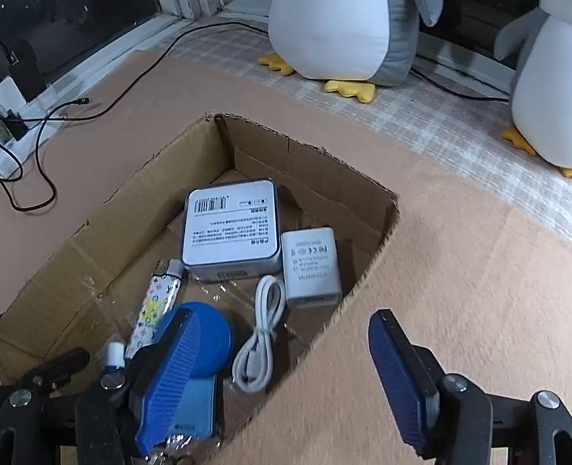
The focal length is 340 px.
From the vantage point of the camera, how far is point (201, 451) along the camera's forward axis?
0.574 feet

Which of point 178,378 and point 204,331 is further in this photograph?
point 204,331

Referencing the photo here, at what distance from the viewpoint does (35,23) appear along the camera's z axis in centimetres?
34.7

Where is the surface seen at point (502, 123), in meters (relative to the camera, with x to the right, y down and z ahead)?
(0.241, -0.120, 0.305)

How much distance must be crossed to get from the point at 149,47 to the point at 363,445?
0.625m

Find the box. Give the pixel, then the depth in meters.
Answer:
(314, 159), 0.219 meters

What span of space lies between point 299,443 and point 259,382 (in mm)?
48

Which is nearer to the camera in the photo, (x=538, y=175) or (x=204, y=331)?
(x=204, y=331)

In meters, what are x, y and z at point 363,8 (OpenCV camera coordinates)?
(0.076, -0.218, 0.271)

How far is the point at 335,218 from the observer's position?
9.53 inches

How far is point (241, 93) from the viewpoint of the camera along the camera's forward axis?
367 mm

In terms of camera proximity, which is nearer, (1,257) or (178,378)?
(178,378)

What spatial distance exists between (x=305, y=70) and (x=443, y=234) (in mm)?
236

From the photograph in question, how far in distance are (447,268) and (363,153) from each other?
12.9cm

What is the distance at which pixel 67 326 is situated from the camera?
22.7 cm

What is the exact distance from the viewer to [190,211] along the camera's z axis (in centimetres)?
24.0

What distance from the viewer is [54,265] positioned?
0.655 ft

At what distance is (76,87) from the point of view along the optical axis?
442 mm
